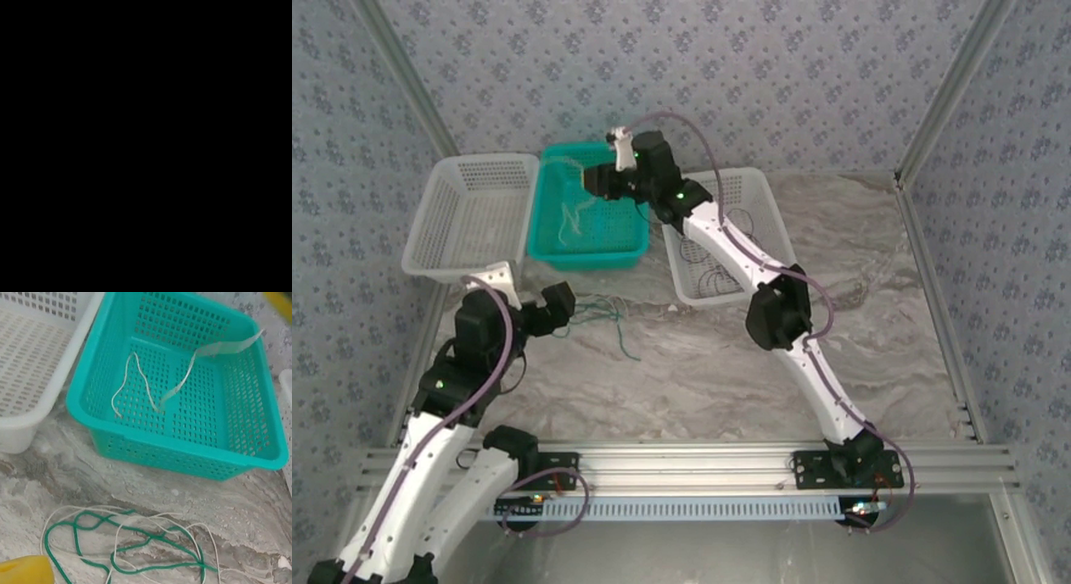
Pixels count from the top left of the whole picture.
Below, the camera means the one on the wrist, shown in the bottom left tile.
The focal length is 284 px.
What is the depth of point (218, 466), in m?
0.357
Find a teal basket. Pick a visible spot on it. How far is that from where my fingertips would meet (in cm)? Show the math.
Where the fingertips would meet: at (192, 571), depth: about 9.3 cm
Teal basket: at (257, 461), depth: about 32.5 cm
Ahead = object depth - fingertip depth = 32.5 - 9.3 = 23.2 cm
Right of the fingertips: about 7.8 cm
Down from the fingertips: about -3.9 cm
Straight-line distance = sqrt(ahead^2 + right^2 + down^2) = sqrt(23.2^2 + 7.8^2 + (-3.9)^2) = 24.8 cm
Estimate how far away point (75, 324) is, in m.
0.491
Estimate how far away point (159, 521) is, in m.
0.358
